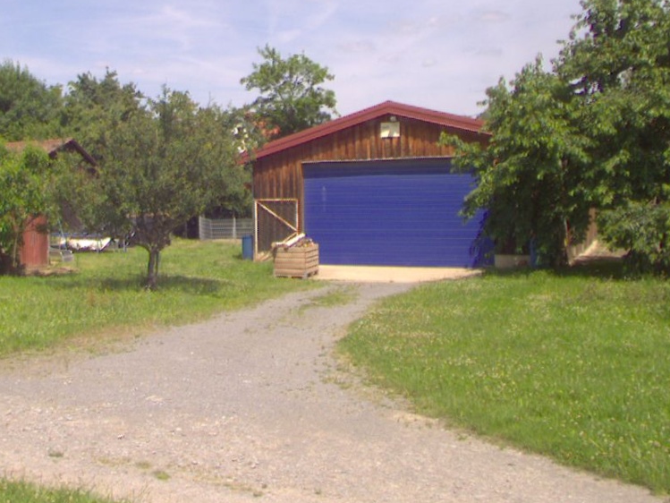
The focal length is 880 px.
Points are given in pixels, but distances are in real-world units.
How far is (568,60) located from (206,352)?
543 inches

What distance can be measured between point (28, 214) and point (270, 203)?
35.9ft

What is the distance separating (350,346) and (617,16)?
13712mm

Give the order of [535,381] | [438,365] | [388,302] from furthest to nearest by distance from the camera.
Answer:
[388,302]
[438,365]
[535,381]

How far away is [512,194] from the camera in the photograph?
75.4 feet

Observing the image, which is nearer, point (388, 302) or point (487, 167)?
point (388, 302)

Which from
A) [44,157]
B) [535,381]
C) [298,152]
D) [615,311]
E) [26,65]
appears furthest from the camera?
[26,65]

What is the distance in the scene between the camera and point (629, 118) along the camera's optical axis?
2065cm

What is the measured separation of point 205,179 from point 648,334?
1000 centimetres

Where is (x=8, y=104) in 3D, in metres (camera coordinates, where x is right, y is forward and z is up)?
(-19.21, 49.29, 8.37)

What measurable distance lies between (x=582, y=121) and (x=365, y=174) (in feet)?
26.9

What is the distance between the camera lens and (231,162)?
715 inches

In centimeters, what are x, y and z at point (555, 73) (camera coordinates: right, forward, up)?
(508, 2217, 408)

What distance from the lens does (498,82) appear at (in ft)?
74.5

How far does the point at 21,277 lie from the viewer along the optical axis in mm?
19514

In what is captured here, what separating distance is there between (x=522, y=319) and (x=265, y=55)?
50.0 metres

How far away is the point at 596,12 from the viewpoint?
22496 millimetres

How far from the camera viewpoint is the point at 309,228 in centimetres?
2939

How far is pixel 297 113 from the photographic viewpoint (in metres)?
59.6

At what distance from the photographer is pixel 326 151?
28813 millimetres

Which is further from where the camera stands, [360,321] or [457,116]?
[457,116]

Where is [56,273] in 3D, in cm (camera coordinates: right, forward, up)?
(-719, 2197, -58)

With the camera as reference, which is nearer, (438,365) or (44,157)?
(438,365)
